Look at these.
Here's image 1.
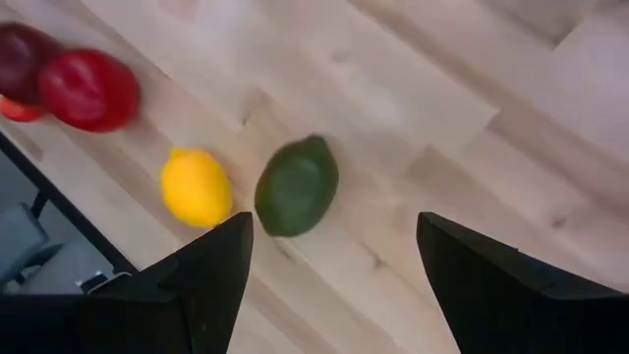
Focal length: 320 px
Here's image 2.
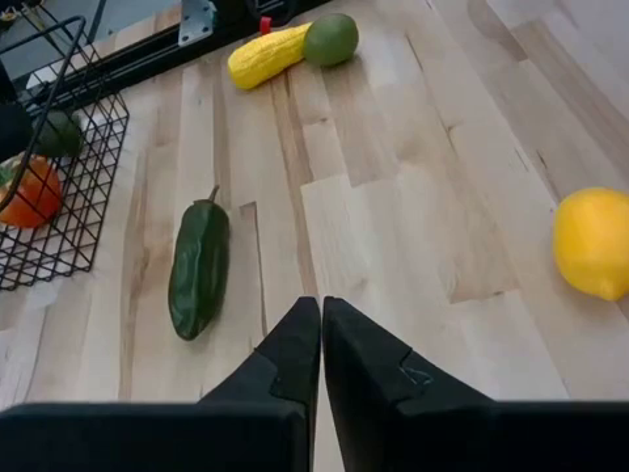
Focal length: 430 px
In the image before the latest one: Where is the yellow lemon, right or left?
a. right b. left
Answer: b
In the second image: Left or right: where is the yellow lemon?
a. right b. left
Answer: a
